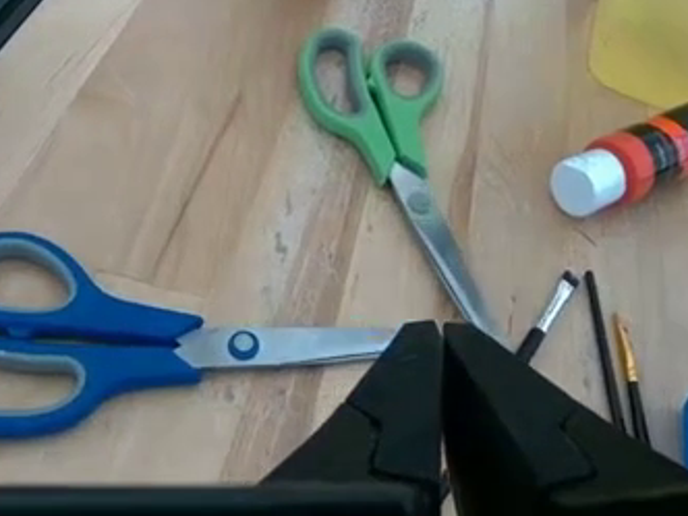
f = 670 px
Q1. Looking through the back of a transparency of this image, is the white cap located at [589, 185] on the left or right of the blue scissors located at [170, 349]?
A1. Left.

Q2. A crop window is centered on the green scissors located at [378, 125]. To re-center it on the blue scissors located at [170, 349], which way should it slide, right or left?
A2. Left.

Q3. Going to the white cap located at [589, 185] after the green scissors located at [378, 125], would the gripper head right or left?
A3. Right.

